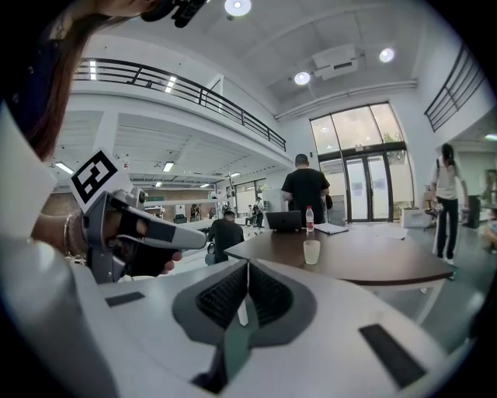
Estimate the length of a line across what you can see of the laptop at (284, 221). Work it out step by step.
Physical size ≈ 29.3 cm
Edge pixels: (267, 221), (301, 221)
Size in pixels = 301 - 267 = 34 px
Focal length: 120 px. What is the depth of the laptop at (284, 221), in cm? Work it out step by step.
Distance from the camera = focal length × physical size / size in pixels = 120 × 29.3 / 34 = 103.4 cm
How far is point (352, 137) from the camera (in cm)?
298.4
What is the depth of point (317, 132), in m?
3.777
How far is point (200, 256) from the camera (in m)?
2.539
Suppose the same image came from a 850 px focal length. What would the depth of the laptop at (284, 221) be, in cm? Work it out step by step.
Distance from the camera = focal length × physical size / size in pixels = 850 × 29.3 / 34 = 732.5 cm
